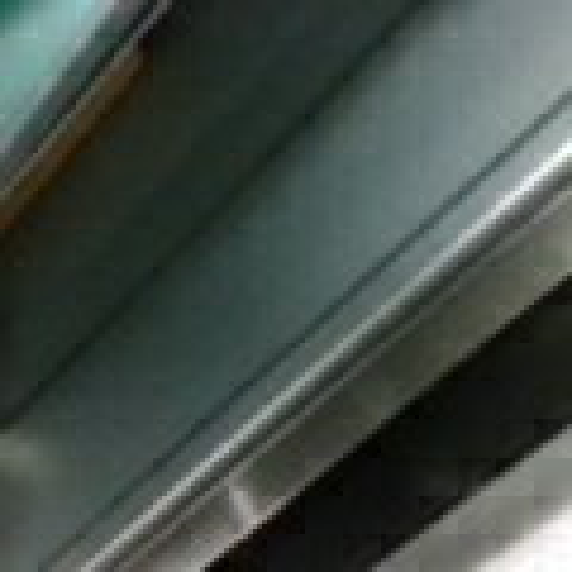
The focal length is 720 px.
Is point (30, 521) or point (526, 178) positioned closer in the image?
point (526, 178)

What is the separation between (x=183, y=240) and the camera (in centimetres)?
15.3

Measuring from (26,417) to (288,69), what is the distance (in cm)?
9.8

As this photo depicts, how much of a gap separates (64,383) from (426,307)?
0.287 ft

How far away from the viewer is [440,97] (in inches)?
4.98

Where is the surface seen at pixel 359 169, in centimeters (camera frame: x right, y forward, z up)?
(0.9, 13.3, 2.6)

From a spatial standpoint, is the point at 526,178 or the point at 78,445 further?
the point at 78,445

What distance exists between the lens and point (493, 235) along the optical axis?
0.116 m

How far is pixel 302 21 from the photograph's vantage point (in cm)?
14.8

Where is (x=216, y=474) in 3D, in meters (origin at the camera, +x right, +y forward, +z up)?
(-0.017, 0.136, -0.031)

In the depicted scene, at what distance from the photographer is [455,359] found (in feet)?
0.400

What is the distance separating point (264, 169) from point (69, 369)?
0.210 ft

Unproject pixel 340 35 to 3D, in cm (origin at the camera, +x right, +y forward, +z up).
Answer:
(0.6, 14.2, 5.3)

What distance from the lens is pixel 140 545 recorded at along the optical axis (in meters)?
0.144

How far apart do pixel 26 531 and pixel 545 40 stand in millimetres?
142

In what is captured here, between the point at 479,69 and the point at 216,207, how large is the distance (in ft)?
0.191

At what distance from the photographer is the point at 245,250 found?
0.470ft

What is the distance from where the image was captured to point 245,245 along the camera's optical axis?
0.471 feet

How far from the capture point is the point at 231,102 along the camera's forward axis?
0.506ft

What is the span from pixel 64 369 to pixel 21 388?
14 mm
